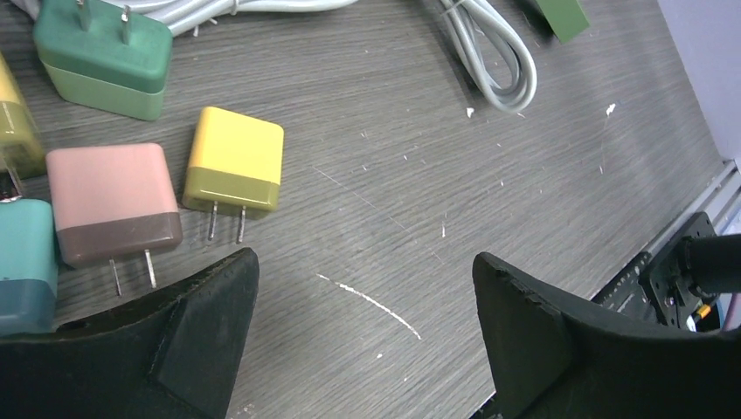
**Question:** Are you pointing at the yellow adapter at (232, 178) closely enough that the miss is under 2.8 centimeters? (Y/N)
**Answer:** N.

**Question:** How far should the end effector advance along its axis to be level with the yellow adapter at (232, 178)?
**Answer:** Roughly 3.8 centimeters.

